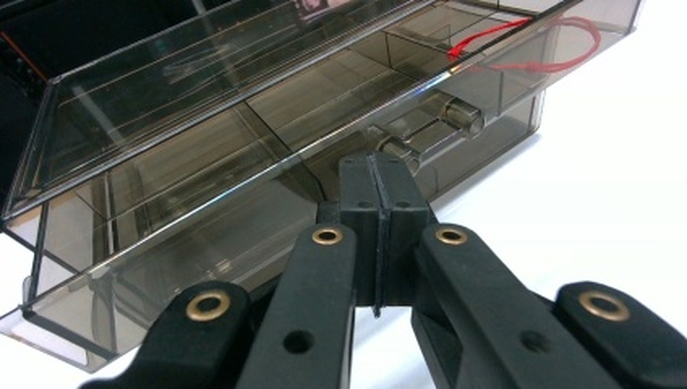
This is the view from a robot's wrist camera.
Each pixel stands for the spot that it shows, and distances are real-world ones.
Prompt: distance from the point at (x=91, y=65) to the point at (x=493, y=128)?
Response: 8.8 in

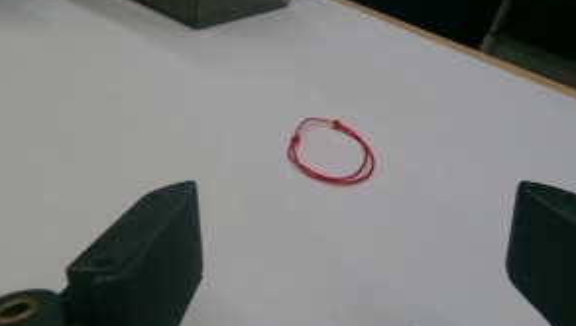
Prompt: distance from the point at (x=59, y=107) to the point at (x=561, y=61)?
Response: 67.5 in

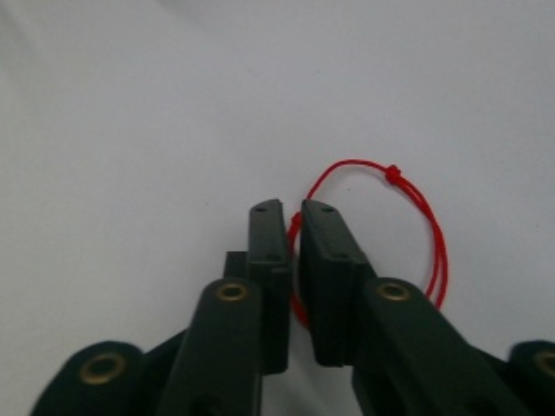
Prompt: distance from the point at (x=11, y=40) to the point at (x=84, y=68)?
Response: 1.5 in

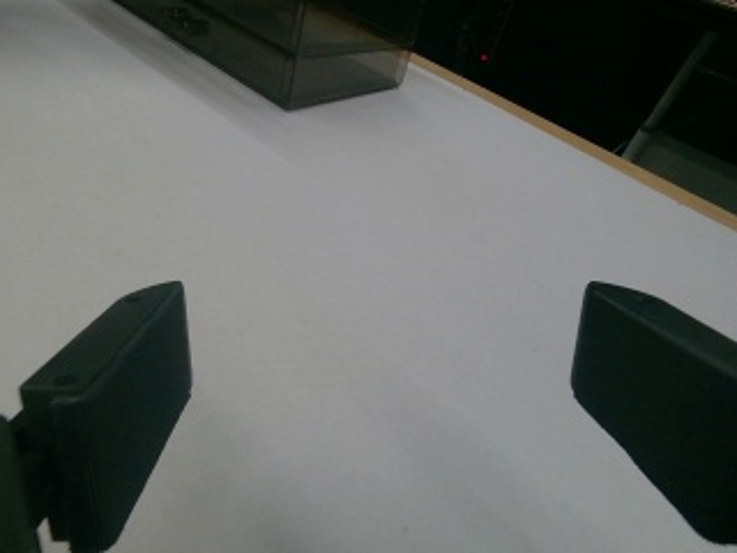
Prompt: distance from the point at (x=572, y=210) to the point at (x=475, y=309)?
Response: 5.8 in

